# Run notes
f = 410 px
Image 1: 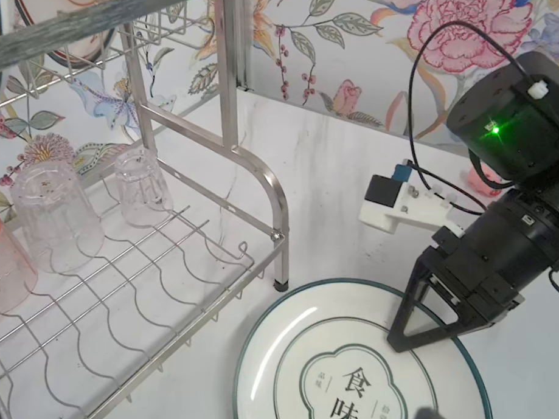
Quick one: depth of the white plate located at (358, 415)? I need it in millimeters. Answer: In this image, the depth of the white plate located at (358, 415) is roughly 383 millimeters.
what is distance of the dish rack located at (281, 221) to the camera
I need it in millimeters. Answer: The camera's distance to the dish rack located at (281, 221) comes out to 419 millimeters.
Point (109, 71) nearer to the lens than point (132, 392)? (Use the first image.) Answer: nope
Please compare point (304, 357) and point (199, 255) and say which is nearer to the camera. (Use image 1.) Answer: Point (304, 357) and point (199, 255) differ in depth, and the closer of them is point (304, 357).
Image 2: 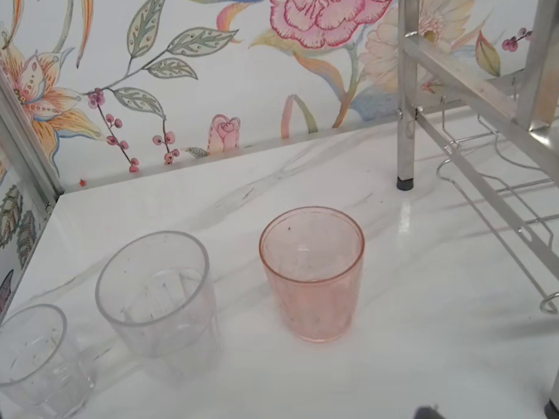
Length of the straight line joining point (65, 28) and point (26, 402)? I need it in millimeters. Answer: Measured in 3D, the distance from point (65, 28) to point (26, 402) is 402 millimeters.
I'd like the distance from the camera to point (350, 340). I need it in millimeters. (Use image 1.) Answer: Seen from the camera, point (350, 340) lies at a depth of 424 millimeters.
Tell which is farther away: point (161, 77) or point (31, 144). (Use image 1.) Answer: Between point (31, 144) and point (161, 77), the one that lies farther from the camera is point (161, 77).
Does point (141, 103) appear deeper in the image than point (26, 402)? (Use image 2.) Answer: yep
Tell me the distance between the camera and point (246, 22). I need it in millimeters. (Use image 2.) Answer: The scene depth at point (246, 22) is 508 millimeters.
